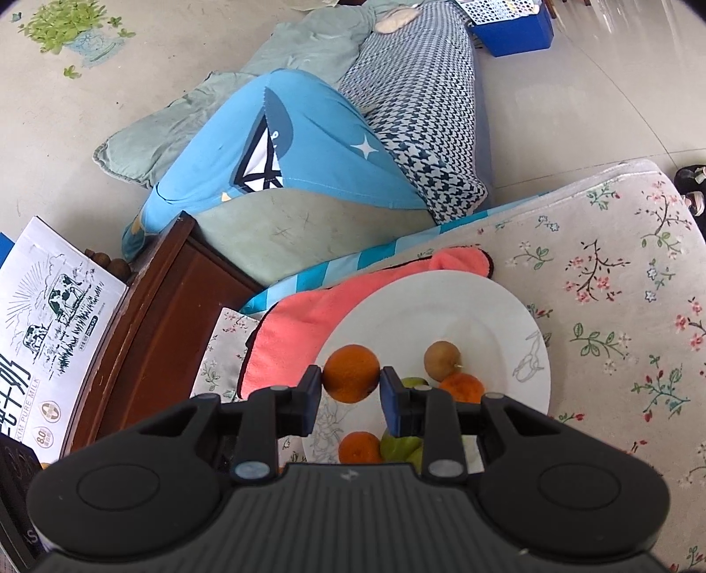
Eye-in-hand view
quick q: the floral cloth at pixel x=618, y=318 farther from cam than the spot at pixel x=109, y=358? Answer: No.
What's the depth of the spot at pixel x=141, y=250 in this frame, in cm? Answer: 56.5 cm.
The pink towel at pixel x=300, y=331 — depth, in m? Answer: 0.341 m.
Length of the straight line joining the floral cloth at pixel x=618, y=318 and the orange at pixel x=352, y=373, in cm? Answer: 18.7 cm.
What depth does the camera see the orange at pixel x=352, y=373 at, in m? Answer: 0.133 m.
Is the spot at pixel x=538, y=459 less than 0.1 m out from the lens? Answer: Yes.
